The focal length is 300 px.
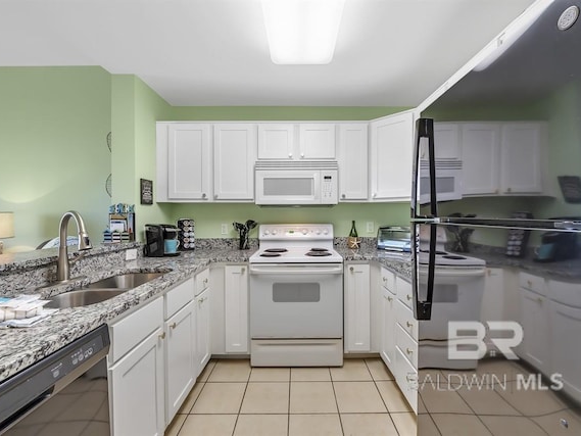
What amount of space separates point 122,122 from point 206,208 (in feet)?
3.69

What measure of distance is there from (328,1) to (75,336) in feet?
5.59

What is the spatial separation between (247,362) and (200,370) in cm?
45

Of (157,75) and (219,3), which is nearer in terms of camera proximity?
(219,3)

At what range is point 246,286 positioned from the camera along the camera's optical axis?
2.58m

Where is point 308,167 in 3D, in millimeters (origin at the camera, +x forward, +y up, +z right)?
(2818, 474, 177)

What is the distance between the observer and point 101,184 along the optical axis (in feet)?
9.90

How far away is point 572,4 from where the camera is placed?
0.54 metres

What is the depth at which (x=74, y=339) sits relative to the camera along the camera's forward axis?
0.96 metres

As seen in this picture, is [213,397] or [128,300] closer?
[128,300]

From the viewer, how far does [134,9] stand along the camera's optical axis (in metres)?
1.67

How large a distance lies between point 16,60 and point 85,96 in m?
0.66

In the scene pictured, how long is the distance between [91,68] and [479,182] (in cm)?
301

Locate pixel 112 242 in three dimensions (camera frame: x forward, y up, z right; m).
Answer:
(2.31, -0.19, -1.36)

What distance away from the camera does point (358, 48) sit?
202 centimetres

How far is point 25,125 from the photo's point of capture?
303 cm

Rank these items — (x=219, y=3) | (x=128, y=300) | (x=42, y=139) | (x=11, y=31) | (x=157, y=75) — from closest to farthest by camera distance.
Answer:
(x=128, y=300) → (x=219, y=3) → (x=11, y=31) → (x=157, y=75) → (x=42, y=139)

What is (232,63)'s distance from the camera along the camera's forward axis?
7.34 feet

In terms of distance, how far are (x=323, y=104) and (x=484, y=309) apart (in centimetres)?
270

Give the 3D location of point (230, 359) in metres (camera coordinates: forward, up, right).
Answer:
(2.65, -1.26, -0.53)

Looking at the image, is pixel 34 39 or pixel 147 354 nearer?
pixel 147 354

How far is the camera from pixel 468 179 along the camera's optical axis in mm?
847

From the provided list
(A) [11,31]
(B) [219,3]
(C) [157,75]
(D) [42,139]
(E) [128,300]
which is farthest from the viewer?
(D) [42,139]
